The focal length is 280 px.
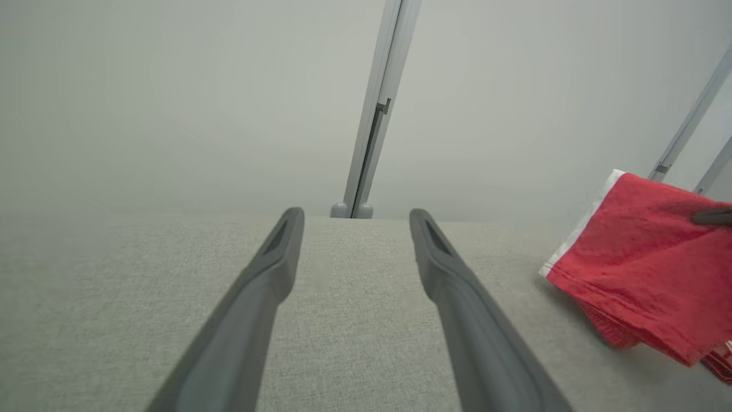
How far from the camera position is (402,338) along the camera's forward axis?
225 millimetres

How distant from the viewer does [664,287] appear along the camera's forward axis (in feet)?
0.76

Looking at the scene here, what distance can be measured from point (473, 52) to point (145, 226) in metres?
0.67

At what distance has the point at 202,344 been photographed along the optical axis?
2.21 inches

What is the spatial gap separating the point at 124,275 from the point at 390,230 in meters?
0.28

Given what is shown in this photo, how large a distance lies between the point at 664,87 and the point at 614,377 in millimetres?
1078

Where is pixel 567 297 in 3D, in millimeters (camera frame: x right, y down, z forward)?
(231, 119, 319)

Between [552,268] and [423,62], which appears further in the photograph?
[423,62]

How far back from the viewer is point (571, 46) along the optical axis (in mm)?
686

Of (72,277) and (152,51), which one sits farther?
(152,51)

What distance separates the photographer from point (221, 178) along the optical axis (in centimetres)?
59.6

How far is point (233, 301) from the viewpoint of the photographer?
0.07 meters

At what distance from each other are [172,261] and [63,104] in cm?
46.6

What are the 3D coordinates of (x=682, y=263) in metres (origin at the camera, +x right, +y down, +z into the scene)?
(0.275, 0.061, 0.232)

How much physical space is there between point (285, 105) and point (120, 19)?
0.29m

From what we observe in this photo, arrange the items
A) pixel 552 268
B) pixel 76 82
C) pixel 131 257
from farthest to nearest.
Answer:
pixel 76 82 → pixel 552 268 → pixel 131 257

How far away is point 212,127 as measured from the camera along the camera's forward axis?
55.0 centimetres

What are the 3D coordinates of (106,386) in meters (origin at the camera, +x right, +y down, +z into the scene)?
(-0.151, 0.112, 0.153)

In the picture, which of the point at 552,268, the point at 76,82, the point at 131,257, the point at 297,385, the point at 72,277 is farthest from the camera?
the point at 76,82

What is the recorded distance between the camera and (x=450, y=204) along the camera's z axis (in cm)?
80.6

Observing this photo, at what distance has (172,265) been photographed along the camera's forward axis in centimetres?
25.2

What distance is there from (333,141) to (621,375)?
56.6 cm
